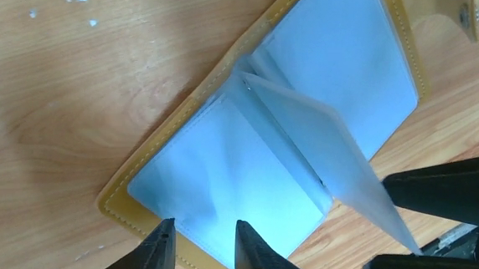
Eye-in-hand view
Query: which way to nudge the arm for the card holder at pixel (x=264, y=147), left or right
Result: right
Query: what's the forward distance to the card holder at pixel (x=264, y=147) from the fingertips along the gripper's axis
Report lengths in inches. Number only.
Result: 1.4
